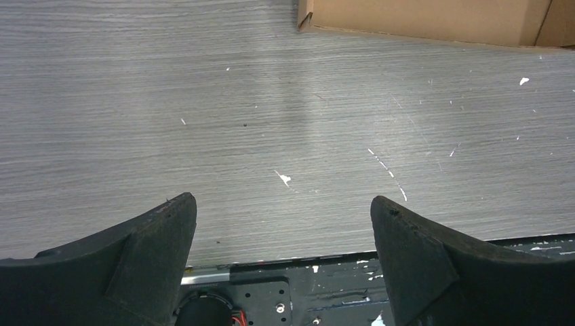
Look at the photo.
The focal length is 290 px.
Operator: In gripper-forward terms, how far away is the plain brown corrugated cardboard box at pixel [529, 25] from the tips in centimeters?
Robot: 22.0
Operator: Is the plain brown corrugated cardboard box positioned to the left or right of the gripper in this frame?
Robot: right
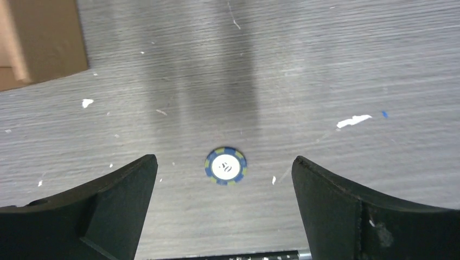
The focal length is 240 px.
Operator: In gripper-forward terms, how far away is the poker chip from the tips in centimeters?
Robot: 3.7
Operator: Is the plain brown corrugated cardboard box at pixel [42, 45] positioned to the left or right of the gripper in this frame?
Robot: left
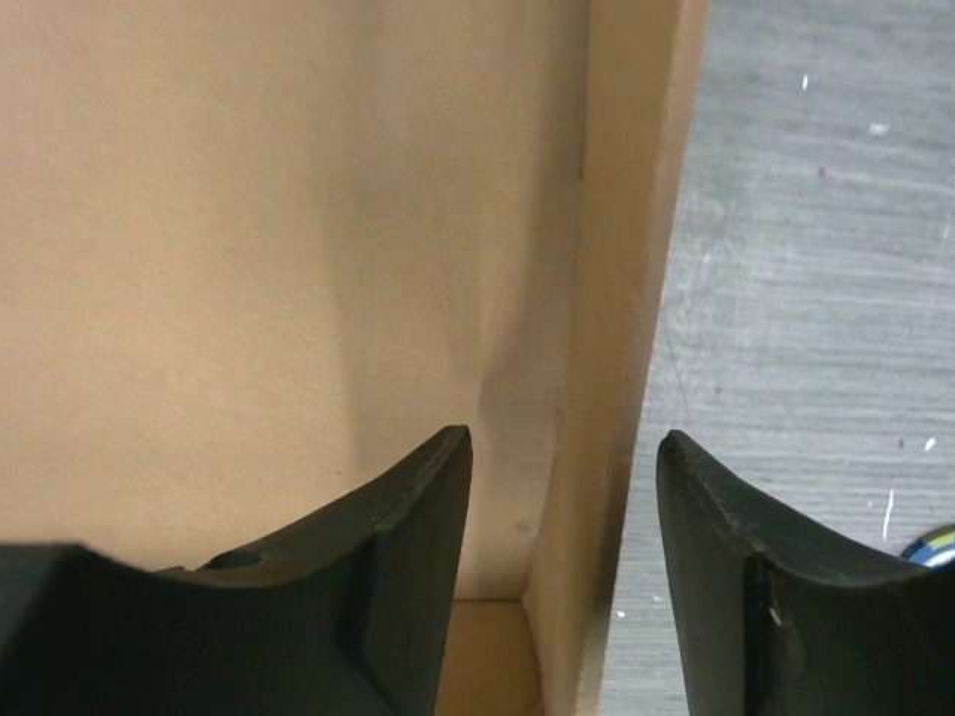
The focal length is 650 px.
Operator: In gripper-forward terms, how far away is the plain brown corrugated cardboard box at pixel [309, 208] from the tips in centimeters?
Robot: 3.6
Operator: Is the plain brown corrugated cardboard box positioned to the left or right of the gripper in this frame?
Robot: left
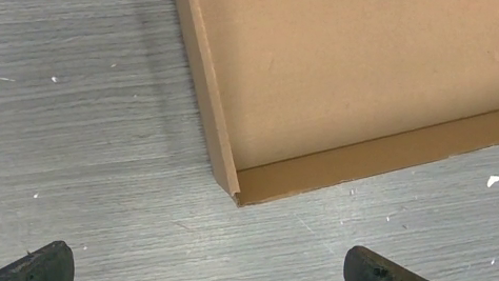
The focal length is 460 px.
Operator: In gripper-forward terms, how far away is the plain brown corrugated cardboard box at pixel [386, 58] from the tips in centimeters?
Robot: 17.9
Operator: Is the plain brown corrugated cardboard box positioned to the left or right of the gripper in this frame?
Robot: right
